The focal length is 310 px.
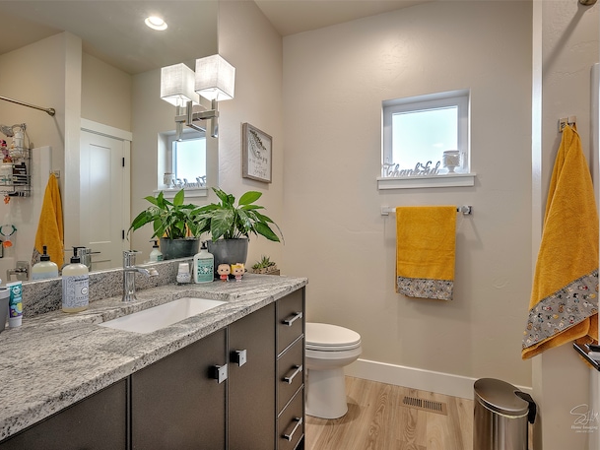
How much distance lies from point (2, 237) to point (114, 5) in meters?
0.99

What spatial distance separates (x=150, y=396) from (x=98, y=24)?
1338 millimetres

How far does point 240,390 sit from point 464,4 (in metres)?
2.66

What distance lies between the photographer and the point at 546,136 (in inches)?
55.7

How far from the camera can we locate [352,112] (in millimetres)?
2363

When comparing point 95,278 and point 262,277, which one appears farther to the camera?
point 262,277

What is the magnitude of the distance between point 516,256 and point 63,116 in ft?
8.12

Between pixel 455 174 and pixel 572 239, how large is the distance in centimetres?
87

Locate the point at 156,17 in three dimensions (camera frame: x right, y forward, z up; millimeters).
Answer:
(-662, 1413, 958)

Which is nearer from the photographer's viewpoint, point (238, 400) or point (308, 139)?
point (238, 400)

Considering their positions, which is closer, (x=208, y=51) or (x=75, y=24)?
(x=75, y=24)

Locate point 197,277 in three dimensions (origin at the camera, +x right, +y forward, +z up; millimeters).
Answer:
(-490, 1466, -250)

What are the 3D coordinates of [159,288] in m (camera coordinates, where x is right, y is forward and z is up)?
(-0.63, 1.37, -0.28)

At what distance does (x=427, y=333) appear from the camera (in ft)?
7.12

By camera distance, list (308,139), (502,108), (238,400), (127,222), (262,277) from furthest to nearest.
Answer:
(308,139)
(502,108)
(262,277)
(127,222)
(238,400)

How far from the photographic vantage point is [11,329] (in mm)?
805

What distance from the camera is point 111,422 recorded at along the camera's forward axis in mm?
602

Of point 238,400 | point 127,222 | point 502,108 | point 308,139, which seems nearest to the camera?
point 238,400

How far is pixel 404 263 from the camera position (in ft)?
6.99

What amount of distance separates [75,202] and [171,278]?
538 millimetres

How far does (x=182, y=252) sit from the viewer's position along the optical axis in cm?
160

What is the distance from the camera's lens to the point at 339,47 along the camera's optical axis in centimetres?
241

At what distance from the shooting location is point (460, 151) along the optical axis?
7.09 ft
